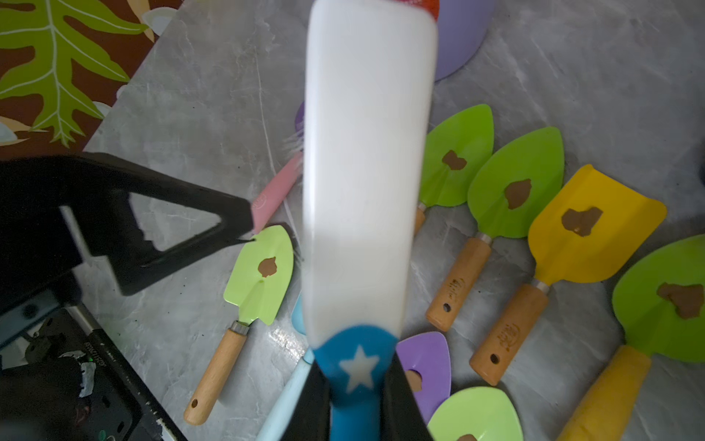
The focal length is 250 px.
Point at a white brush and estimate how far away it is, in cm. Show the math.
Location: (366, 172)
Edges: (302, 216), (413, 222)
Span in pixels = √((413 - 302)² + (222 - 216)²) = 111 px
Actual span ≈ 3.0 cm
Depth = focal length × actual span / span in pixels = 250 × 3.0 / 111 = 6.8 cm
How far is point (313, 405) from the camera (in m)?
0.060
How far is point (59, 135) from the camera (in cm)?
41.0
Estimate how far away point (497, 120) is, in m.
0.258
